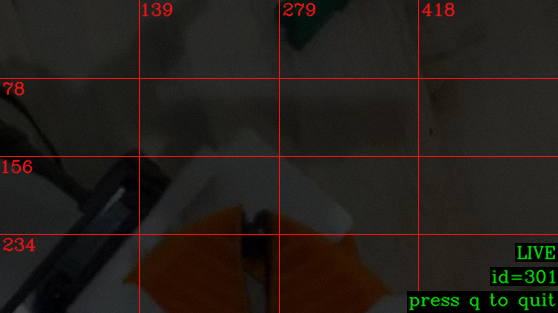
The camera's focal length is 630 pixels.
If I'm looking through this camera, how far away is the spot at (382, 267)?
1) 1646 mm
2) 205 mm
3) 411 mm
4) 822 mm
3
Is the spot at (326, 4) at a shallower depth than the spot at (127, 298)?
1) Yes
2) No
2
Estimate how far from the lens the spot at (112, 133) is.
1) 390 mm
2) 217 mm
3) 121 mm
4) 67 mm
1
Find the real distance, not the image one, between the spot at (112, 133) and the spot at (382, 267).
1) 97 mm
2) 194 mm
2
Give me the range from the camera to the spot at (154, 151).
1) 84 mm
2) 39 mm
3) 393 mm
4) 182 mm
3
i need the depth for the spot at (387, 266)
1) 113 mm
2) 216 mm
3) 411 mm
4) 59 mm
3
